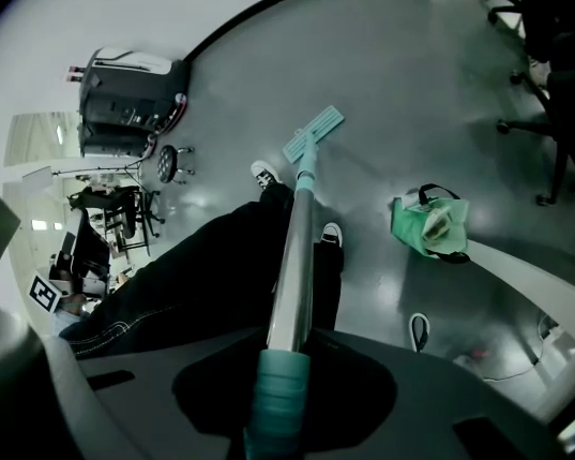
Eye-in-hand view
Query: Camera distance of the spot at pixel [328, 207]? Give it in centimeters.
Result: 80.4 centimeters
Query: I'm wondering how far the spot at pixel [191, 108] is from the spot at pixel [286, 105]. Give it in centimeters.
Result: 112.1 centimeters
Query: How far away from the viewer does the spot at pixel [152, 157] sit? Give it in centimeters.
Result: 179.6 centimeters
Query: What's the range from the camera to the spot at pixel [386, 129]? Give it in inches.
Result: 24.2 inches
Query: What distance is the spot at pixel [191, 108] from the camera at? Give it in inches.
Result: 49.8 inches
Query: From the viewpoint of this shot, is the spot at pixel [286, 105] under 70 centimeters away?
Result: no
